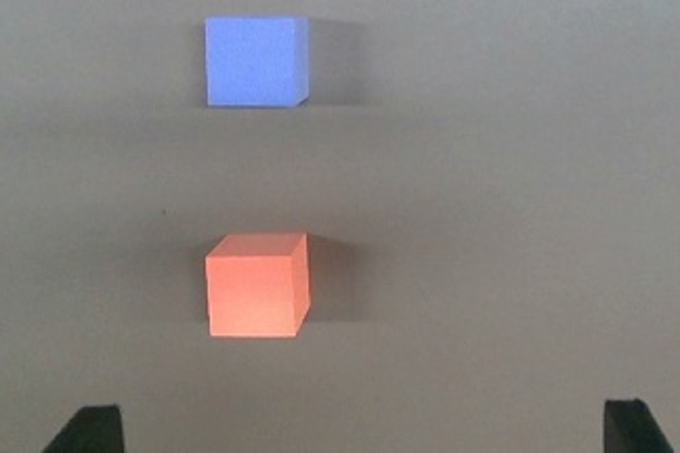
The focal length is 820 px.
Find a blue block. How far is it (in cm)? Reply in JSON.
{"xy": [257, 55], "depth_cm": 54.7}
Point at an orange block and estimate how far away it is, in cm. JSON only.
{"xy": [257, 273], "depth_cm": 57.4}
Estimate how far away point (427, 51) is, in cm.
60.5
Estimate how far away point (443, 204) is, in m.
0.622
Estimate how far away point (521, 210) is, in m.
0.620
